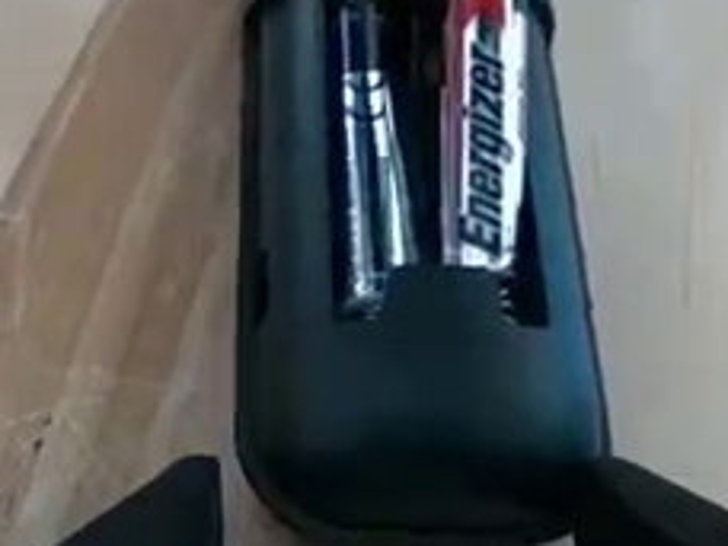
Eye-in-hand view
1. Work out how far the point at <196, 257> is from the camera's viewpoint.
0.134 meters from the camera.
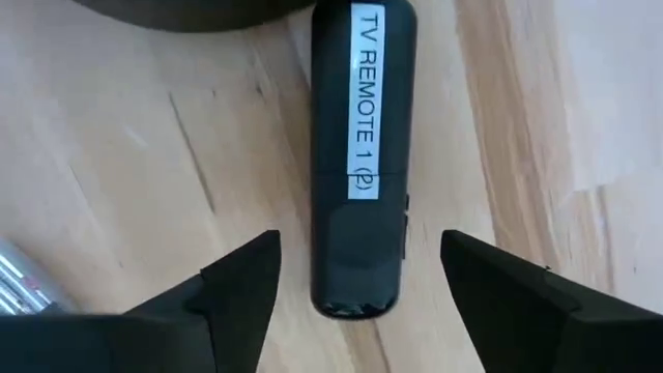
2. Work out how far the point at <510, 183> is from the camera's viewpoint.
0.182 meters from the camera.
